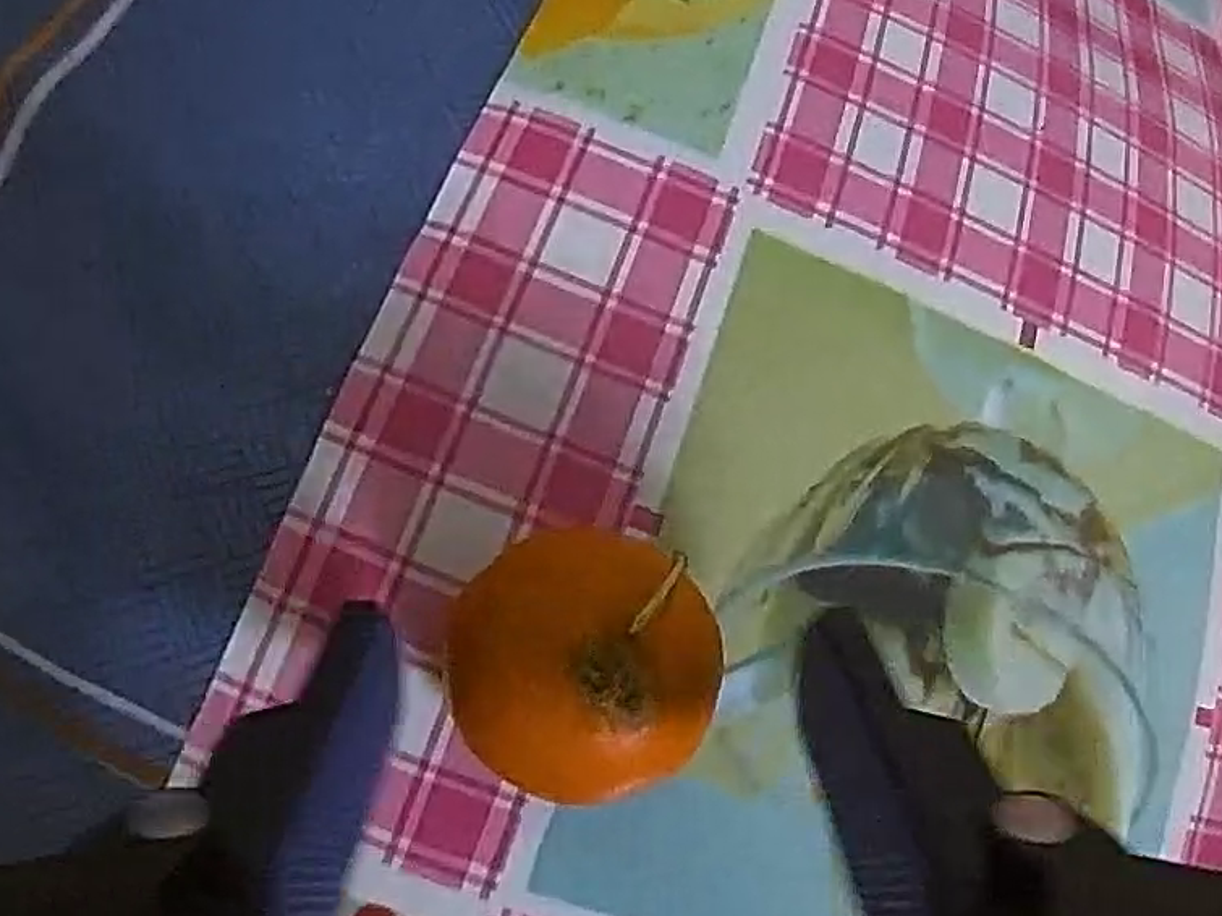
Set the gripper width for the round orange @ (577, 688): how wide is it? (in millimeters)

34 millimeters.

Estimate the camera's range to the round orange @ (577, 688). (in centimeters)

11.0 centimeters.

